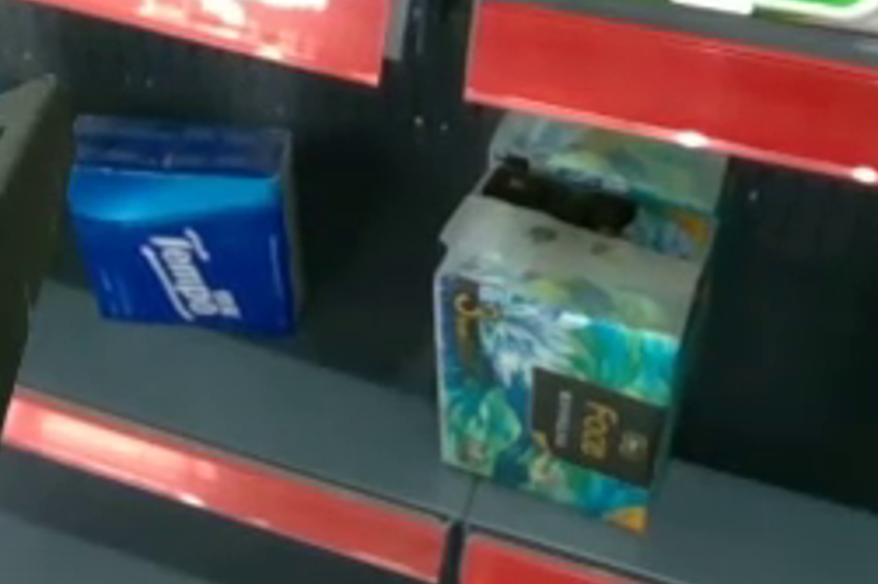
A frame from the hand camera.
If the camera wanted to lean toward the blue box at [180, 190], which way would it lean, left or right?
left
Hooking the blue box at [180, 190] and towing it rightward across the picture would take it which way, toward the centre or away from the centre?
toward the centre
